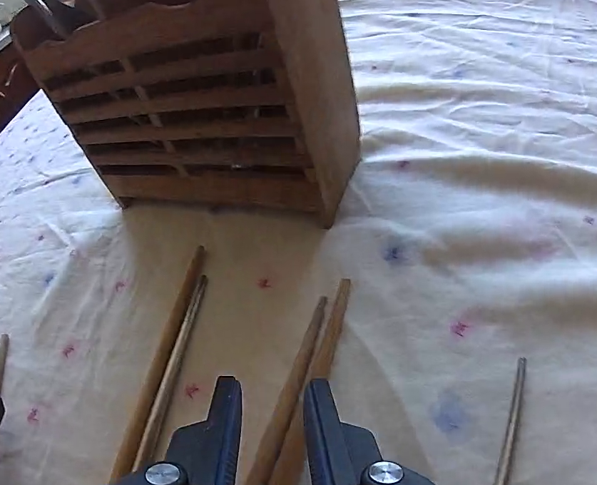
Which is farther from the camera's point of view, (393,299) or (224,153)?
(224,153)

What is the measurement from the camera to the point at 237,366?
166 millimetres

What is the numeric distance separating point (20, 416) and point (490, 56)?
376mm

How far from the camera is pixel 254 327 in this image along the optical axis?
176mm

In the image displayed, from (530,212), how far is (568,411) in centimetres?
9.5

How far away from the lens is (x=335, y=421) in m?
0.10

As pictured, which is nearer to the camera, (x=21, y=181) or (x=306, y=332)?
(x=306, y=332)

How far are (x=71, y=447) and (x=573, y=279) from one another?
0.22 meters

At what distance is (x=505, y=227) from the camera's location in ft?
0.59

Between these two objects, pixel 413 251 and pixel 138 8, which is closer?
pixel 138 8

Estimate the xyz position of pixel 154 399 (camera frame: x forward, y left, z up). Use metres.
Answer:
(0.162, 0.058, -0.063)

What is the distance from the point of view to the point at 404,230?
19.4cm

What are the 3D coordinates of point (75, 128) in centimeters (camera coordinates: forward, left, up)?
(21.9, 12.4, 6.6)

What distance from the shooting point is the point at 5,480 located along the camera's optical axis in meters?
0.14

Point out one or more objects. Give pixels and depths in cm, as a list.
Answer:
- lone metal chopstick (512,423): 12.5 cm
- tablecloth (544,216): 18.0 cm

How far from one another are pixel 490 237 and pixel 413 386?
0.08 metres

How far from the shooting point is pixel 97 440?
153 mm

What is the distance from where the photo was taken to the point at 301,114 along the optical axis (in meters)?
0.17
